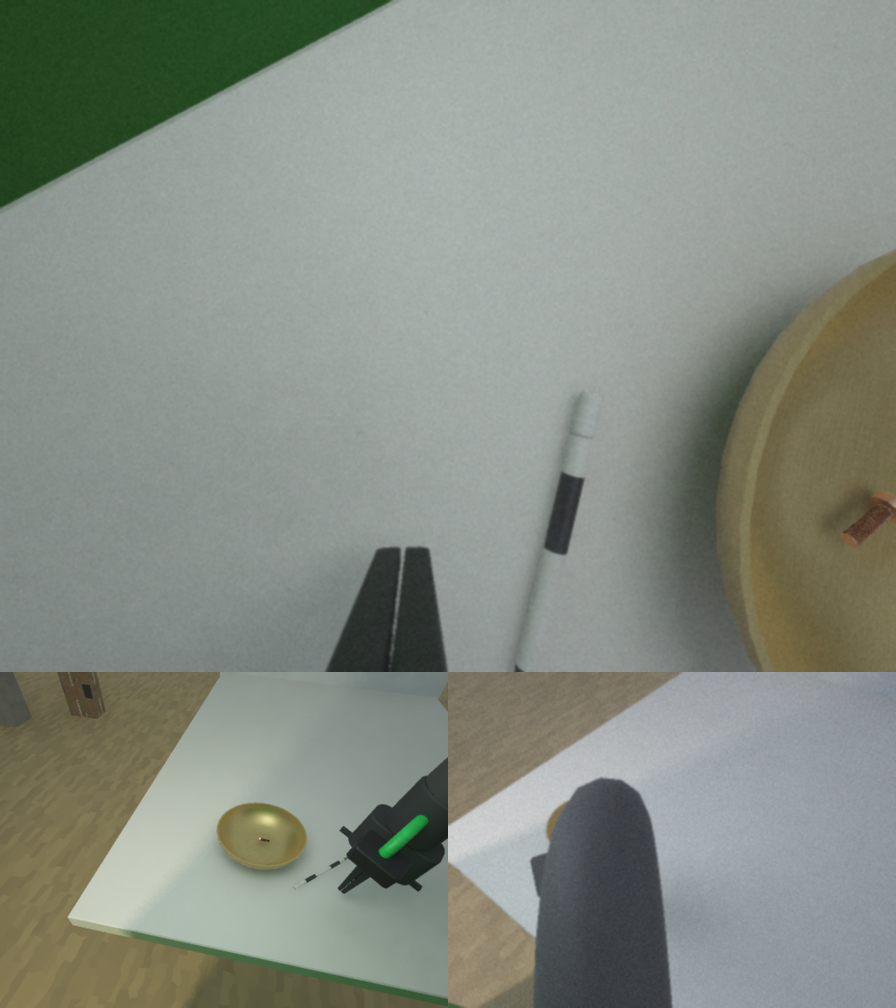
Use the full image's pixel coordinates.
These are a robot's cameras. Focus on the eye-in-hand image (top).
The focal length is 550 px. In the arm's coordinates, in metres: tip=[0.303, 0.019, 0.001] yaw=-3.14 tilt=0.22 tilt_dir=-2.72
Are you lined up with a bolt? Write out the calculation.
Bolt: at (872, 518)
Going straight down, the gripper lands at: (392, 520)
Error right in the picture ≈ 0.170 m
Error up in the picture ≈ -0.012 m
Picture right, in the arm's axes = (cos(yaw), sin(yaw)) = (cos(-3.14), sin(-3.14)) = (-1.000, -0.002)
Picture up, in the arm's axes = (-sin(yaw), cos(yaw)) = (0.002, -1.000)
Move = error right × picture right + error up × picture up = 0.170 × (-1.000, -0.002) + (-0.012) × (0.002, -1.000) = (-0.170, 0.012) m
Goal = tip + move = (0.303, 0.019) + (-0.170, 0.012) = (0.133, 0.031) m
Length of the move = √((-0.170)² + 0.012²) = 0.170 m
Lined up (within 0.02 m)? 0.170 ≥ 0.02, so no
